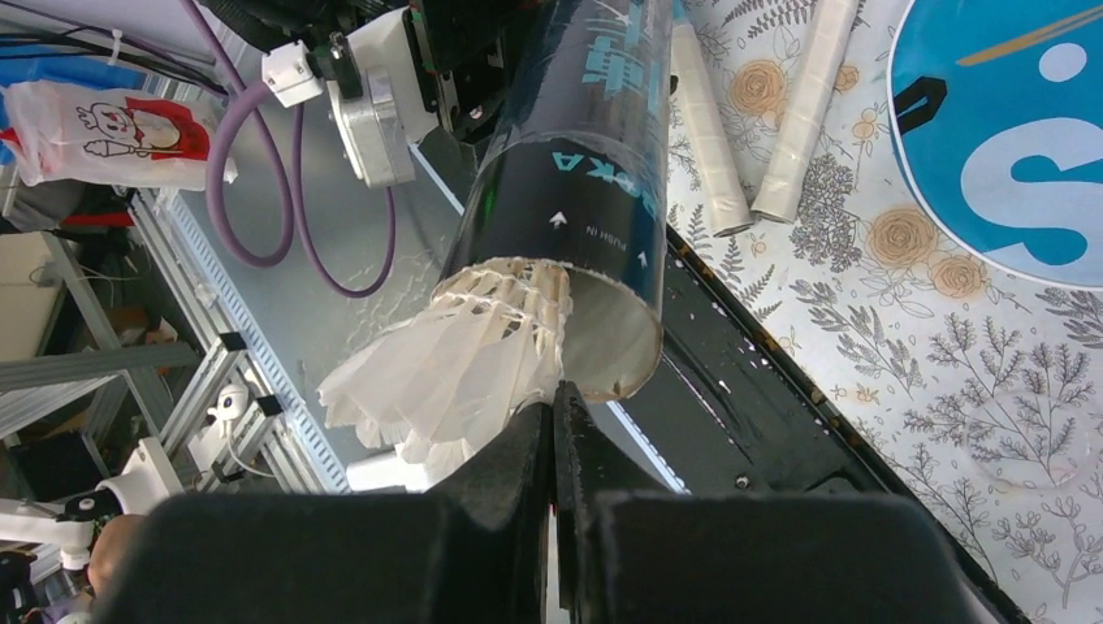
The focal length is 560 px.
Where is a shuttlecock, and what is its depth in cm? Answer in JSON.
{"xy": [431, 389], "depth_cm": 12.8}
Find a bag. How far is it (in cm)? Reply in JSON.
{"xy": [120, 137], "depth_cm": 60.6}
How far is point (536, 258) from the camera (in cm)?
14.2
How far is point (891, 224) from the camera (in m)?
0.376
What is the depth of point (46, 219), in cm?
123.7
